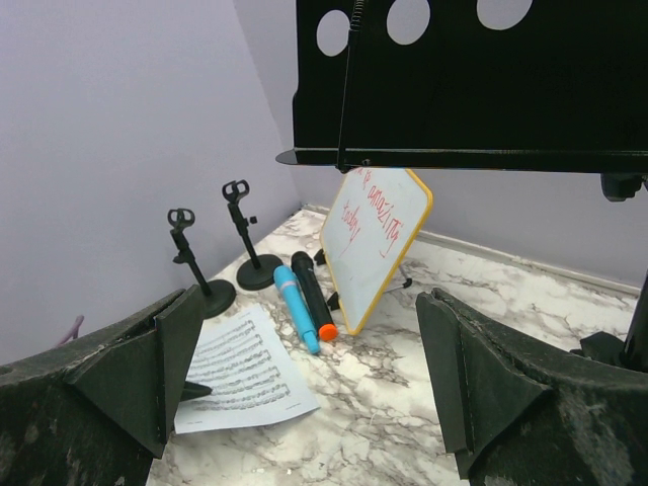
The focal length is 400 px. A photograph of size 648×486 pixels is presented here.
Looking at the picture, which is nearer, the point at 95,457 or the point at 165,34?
the point at 95,457

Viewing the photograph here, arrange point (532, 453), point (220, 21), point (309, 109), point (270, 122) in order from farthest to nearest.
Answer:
point (270, 122)
point (220, 21)
point (309, 109)
point (532, 453)

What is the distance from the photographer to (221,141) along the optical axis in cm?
94.4

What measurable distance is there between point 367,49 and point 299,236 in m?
0.825

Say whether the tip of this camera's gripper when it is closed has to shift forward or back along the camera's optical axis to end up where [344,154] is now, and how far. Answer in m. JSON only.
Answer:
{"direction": "forward", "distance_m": 0.070}

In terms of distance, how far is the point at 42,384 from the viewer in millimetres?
66

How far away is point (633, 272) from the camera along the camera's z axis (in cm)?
65.3

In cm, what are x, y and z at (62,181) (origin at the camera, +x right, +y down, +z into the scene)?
(-48.9, -11.8, 72.4)

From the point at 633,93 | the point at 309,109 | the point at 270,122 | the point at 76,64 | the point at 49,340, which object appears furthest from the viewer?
the point at 270,122

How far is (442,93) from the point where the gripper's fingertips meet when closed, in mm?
117

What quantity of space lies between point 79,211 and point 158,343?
30.81 inches

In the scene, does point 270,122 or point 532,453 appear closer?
point 532,453

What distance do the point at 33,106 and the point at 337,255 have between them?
0.600m

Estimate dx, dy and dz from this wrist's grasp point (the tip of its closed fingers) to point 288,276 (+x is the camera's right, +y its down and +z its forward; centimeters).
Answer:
(-7.5, 4.5, 67.6)

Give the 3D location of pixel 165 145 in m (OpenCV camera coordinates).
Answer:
(-0.347, -0.216, 0.848)

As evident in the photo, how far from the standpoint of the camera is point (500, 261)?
0.775 meters

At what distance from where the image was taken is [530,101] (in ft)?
0.570

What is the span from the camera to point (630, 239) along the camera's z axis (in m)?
0.625

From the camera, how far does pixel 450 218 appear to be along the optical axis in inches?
33.07

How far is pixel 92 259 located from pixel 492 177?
79.3 cm

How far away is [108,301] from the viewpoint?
0.840 m

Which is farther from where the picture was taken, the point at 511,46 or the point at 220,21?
the point at 220,21

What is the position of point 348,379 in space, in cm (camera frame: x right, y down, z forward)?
(3.5, 21.5, 64.0)

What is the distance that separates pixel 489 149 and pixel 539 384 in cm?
14.5

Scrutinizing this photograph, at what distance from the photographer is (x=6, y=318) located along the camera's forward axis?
0.711 metres

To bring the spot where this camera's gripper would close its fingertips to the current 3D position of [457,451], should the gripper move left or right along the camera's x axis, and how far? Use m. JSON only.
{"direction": "right", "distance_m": 0.042}

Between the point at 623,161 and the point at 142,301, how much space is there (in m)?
0.922
